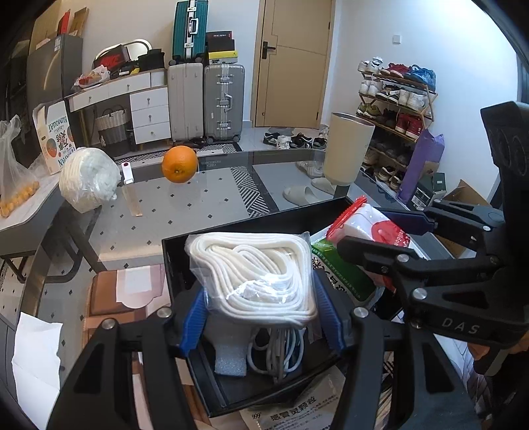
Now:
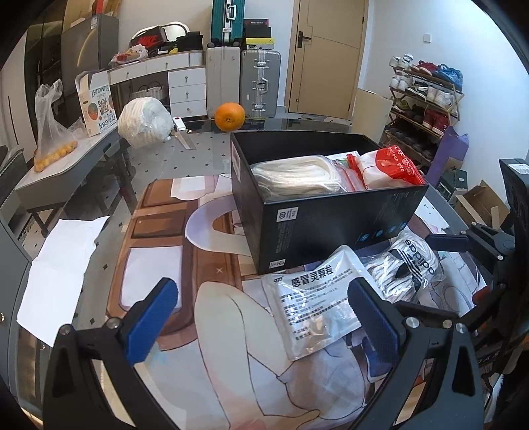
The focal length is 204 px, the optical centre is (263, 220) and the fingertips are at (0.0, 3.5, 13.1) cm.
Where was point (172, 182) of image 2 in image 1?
[116, 276]
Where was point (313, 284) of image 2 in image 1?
[294, 416]
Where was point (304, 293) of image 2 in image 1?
[285, 423]
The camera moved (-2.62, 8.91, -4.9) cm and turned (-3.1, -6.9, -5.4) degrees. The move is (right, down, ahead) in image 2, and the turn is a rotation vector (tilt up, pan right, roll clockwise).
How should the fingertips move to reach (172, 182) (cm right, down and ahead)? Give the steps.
Same point in image 1: (116, 276)
Lens distortion: too large to triangulate
Depth by eye ≈ 25.0 cm
Right of the camera ≈ -12.2 cm
Down from the camera ≈ -5.1 cm
From the fingertips = (right, down, depth) − fingertips = (-12.2, -5.1, 25.0) − (0.0, 3.5, 13.1) = (-12.2, -8.6, 11.9) cm
Is that point where the fingertips would close? no
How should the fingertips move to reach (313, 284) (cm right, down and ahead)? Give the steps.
Same point in image 1: (294, 416)
Lens distortion: too large to triangulate
Depth by eye ≈ 14.3 cm
Right of the camera ≈ 3.7 cm
Down from the camera ≈ 4.8 cm
From the fingertips = (right, down, depth) − fingertips = (3.7, 4.8, 14.3) − (0.0, 3.5, 13.1) = (3.7, 1.3, 1.2) cm
Is that point where the fingertips would close? maybe
